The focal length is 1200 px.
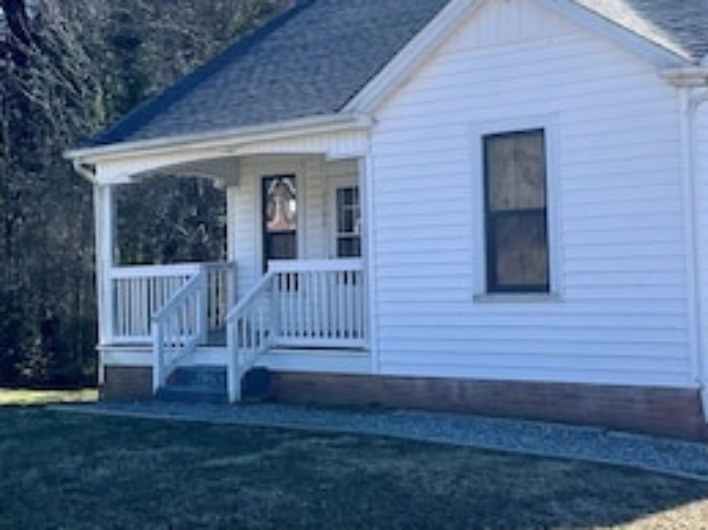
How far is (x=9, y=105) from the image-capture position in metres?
28.7

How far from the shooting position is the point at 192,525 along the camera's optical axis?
7414 millimetres

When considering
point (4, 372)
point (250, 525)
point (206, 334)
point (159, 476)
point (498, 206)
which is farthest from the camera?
point (4, 372)

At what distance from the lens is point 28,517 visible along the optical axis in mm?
7662

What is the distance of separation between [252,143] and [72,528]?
754cm

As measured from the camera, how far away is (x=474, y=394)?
12.1 metres

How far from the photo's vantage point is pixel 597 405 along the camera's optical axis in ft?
36.5

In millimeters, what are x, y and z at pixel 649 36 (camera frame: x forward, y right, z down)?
(10444, 2628, -2031)

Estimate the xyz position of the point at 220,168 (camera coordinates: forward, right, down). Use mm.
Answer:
(15867, -1727, -1279)

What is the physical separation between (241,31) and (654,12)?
15.4 metres

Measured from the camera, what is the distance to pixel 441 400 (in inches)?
488

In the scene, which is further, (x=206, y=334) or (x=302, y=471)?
(x=206, y=334)

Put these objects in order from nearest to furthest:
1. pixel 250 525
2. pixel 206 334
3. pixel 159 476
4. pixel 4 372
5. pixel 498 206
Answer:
pixel 250 525 → pixel 159 476 → pixel 498 206 → pixel 206 334 → pixel 4 372

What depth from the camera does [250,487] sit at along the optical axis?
28.1 feet

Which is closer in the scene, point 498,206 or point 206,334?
point 498,206

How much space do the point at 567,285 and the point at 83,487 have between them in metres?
4.83

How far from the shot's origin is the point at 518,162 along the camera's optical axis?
11.7 metres

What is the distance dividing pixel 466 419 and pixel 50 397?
25.5ft

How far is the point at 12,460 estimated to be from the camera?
10.1m

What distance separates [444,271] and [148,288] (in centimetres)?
468

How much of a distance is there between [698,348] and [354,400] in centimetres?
425

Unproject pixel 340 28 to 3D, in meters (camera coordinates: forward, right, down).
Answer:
(16.35, -0.18, -3.23)

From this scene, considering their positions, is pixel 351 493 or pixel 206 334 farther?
pixel 206 334
